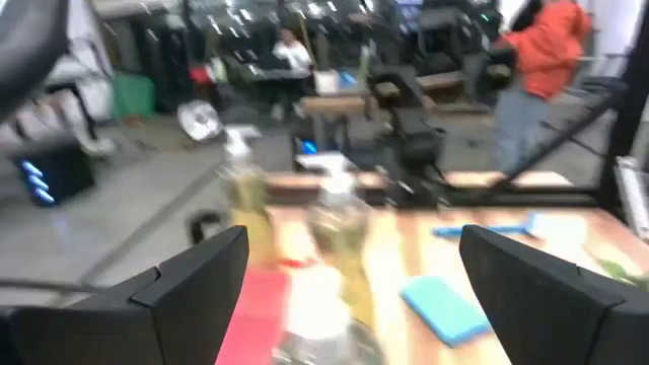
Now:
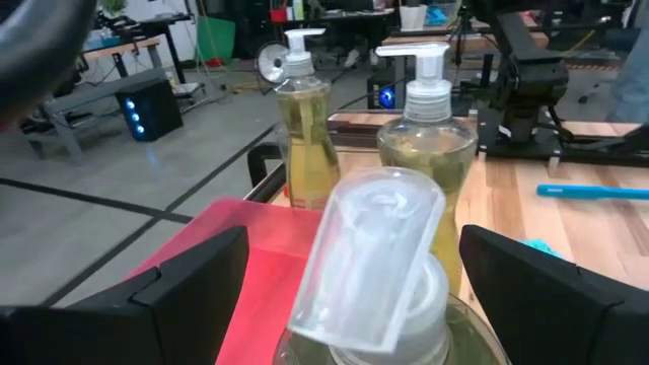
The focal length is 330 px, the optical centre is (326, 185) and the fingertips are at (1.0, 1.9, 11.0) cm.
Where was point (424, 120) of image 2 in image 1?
[335, 204]
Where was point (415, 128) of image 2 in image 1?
[329, 209]
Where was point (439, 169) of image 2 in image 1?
[349, 233]
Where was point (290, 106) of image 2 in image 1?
[233, 187]
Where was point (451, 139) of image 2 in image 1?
[354, 215]
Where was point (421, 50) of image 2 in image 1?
[329, 161]
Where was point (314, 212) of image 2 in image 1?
[259, 272]
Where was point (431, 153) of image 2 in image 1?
[341, 225]
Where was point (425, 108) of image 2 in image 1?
[334, 198]
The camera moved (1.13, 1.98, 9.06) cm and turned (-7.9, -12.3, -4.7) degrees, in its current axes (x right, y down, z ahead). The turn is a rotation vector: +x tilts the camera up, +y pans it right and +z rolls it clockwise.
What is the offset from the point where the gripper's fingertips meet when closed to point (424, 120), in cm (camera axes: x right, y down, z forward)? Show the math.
Match in image 1: (335, 204)
Lens distortion: small
With the camera's turn undone = (335, 204) rotated by (7.9, 12.3, 4.7) degrees = (408, 162)
Disparity in y = 162 − 120 = 42 px
Pixels from centre = 162 − 185 = -23 px
Depth = (focal length × move down − pixels from centre × move ahead) ÷ disparity = (330 × 1.98 − (-23) × 9.06) ÷ 42 = (653.4 − (-208.38)) ÷ 42 = 861.78 ÷ 42 = 20.5 cm
Right of the camera = (x − centre x) × depth ÷ focal length = (424 − 326) × 20.5 ÷ 330 = 6.1 cm
Down from the camera = (y − centre y) × depth ÷ focal length = (120 − 185) × 20.5 ÷ 330 = -4.0 cm
Offset = (right, down, depth) − fingertips = (6.1, -4.0, 20.5) − (1.0, 1.9, 11.0) = (5.1, -5.9, 9.5) cm
Is that point where the fingertips would close? no
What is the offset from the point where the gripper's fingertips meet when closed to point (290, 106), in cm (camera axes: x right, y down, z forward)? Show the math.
Match in image 1: (233, 187)
Lens distortion: small
With the camera's turn undone = (233, 187) rotated by (7.9, 12.3, 4.7) degrees = (308, 137)
Disparity in y = 137 − 106 = 31 px
Pixels from centre = 137 − 185 = -48 px
Depth = (focal length × move down − pixels from centre × move ahead) ÷ disparity = (330 × 1.98 − (-48) × 9.06) ÷ 31 = (653.4 − (-434.88)) ÷ 31 = 1088.28 ÷ 31 = 35.1 cm
Right of the camera = (x − centre x) × depth ÷ focal length = (290 − 326) × 35.1 ÷ 330 = -3.8 cm
Down from the camera = (y − centre y) × depth ÷ focal length = (106 − 185) × 35.1 ÷ 330 = -8.4 cm
Offset = (right, down, depth) − fingertips = (-3.8, -8.4, 35.1) − (1.0, 1.9, 11.0) = (-4.8, -10.3, 24.1) cm
Is that point where the fingertips would close? no
